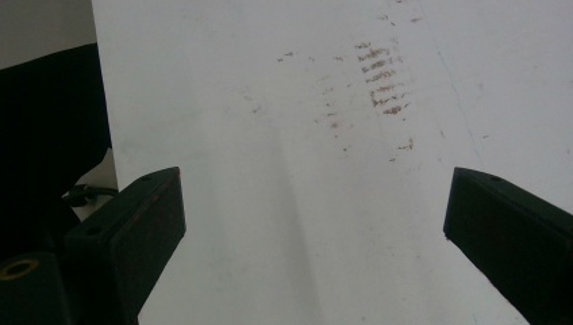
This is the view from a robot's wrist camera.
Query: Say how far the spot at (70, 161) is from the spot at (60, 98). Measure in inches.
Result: 3.5 in
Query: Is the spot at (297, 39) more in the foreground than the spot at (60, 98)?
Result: yes
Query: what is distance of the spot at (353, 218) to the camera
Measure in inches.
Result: 9.4 in
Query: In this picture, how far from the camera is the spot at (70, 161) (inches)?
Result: 16.1 in
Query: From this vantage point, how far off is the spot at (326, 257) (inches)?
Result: 9.2 in
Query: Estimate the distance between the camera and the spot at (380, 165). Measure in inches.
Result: 9.8 in
